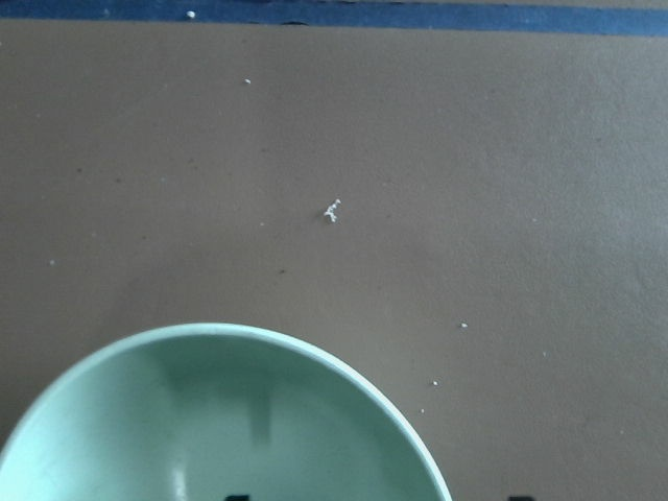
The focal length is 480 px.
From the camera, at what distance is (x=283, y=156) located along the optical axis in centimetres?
18.5

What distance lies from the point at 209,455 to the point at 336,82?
0.483 feet

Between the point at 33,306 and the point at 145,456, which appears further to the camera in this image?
the point at 33,306

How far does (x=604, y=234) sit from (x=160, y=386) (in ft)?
0.544

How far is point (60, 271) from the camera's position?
0.192 meters

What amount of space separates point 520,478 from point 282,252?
0.122 metres

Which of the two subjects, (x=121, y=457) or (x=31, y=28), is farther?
(x=31, y=28)

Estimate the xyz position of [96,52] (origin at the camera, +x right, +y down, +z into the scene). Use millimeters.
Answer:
(-95, -78, 191)

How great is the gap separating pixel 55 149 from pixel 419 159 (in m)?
0.144

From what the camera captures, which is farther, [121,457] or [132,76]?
[132,76]

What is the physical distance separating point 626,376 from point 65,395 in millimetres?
187

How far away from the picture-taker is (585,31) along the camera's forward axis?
177mm

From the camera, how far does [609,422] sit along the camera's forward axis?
0.176 m

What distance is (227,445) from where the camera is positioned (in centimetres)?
17.8

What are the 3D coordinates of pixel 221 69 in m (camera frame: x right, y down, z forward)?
(-0.044, -0.070, 0.187)

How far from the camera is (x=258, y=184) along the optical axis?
0.611 feet

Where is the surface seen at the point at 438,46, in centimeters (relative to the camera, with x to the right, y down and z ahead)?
(3.9, -7.6, 18.1)

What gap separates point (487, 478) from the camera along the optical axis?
0.179m

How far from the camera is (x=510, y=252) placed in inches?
7.04

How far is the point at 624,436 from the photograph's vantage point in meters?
0.176

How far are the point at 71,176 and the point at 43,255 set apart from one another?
0.109 feet
